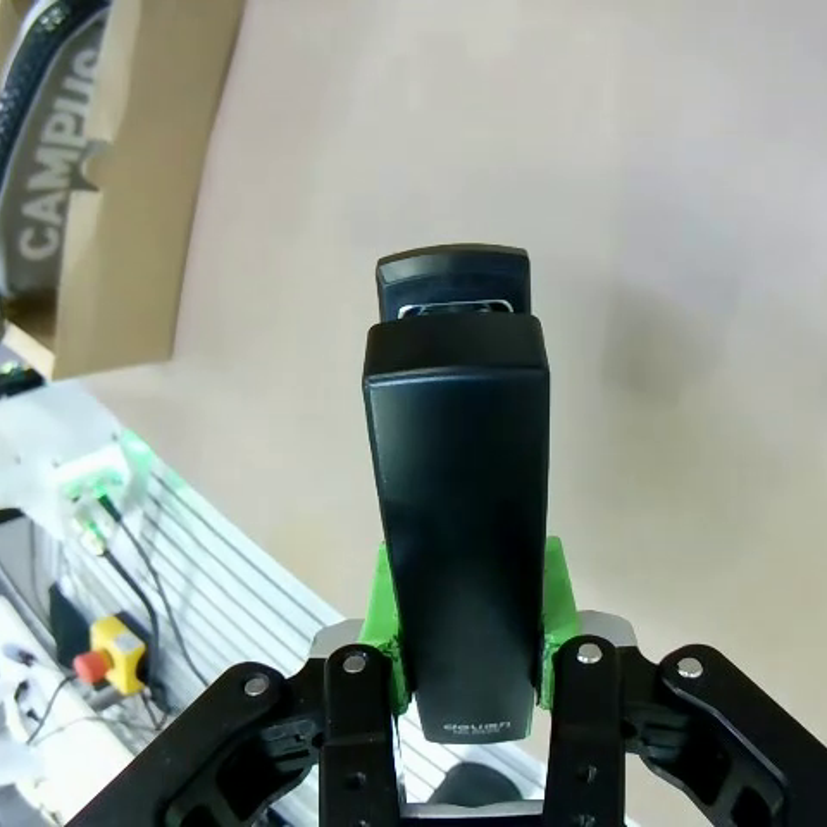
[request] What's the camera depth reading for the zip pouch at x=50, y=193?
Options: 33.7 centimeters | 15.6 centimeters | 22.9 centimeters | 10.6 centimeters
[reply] 33.7 centimeters
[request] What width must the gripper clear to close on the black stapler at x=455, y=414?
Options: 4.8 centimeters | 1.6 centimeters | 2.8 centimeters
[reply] 2.8 centimeters
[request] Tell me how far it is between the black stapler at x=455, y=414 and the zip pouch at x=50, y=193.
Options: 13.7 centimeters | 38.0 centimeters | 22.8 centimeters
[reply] 38.0 centimeters
